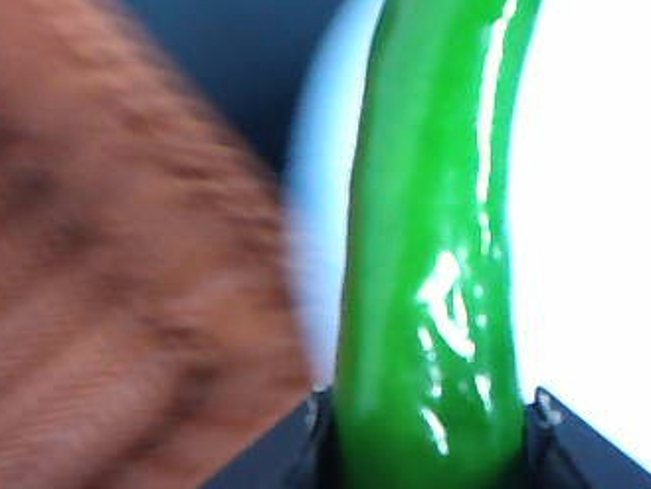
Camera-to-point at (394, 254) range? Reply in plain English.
The distance between the lens and the point at (394, 254) is 4.3 inches.
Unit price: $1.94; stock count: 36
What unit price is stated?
The stated unit price is $1.94.
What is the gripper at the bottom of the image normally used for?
It is normally used for grasping and holding objects.
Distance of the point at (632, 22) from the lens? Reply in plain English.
The point at (632, 22) appears at a camera distance of 9.3 inches.
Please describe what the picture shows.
The picture is a close-up of a shiny green pepper-like object between dark gripper tips, with a blurred brown textured form to the left and a bright white area to the right.
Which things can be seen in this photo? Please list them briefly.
A glossy green pepper, dark gripper jaws, a blurry brown textured object and a white surface.
